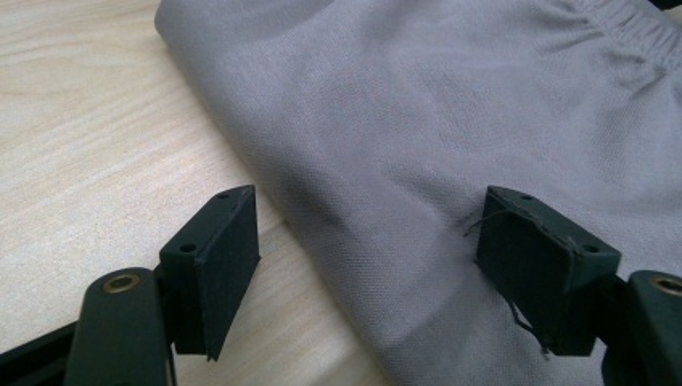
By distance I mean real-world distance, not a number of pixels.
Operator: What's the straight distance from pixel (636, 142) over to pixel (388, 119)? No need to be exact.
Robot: 10 cm
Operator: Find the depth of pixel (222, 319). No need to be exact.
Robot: 7 cm
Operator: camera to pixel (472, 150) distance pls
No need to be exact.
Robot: 11 cm
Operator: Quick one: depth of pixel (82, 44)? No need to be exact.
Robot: 13 cm
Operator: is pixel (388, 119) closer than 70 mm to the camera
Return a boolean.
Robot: false
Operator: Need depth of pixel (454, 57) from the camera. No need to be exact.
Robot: 13 cm
